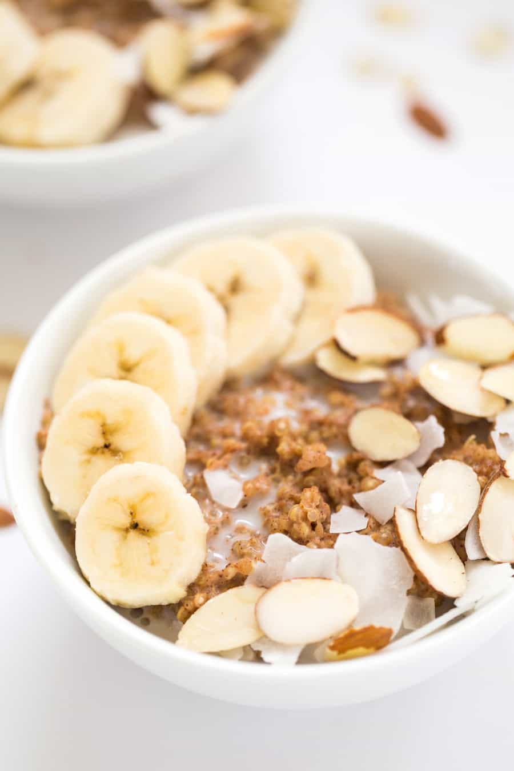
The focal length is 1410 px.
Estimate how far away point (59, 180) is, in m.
0.412
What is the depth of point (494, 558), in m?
0.310
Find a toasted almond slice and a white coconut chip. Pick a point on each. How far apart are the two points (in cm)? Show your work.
Toasted almond slice: at (306, 610), depth ≈ 30.0 cm
White coconut chip: at (375, 579), depth ≈ 30.7 cm
Offset in the image plane ≈ 1.6 cm
Depth offset = 30.7 - 30.0 = 0.7 cm
Straight-line distance = √(offset in the image plane² + depth offset²) = √(1.6² + 0.7²) = 1.7 cm
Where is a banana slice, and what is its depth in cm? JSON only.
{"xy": [140, 537], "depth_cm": 31.1}
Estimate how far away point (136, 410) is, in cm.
32.4
